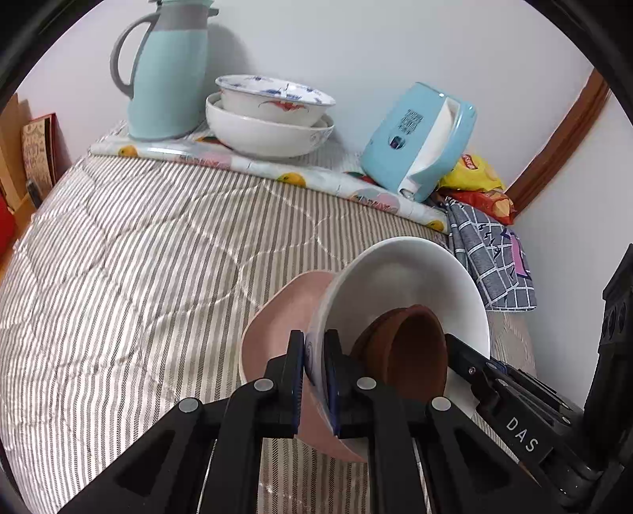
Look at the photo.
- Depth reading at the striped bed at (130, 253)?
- Around 0.191 meters.
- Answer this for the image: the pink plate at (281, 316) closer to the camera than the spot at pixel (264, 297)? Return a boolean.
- True
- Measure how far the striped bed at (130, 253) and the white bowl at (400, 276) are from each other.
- Around 0.242 meters.
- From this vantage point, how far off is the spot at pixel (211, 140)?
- Around 0.321 meters.
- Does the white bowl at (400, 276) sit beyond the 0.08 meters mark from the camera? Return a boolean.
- True
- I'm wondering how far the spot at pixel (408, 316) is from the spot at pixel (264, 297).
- Around 0.141 meters.
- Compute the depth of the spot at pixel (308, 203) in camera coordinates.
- Around 0.315 meters.
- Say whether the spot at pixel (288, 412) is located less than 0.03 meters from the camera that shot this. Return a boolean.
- False
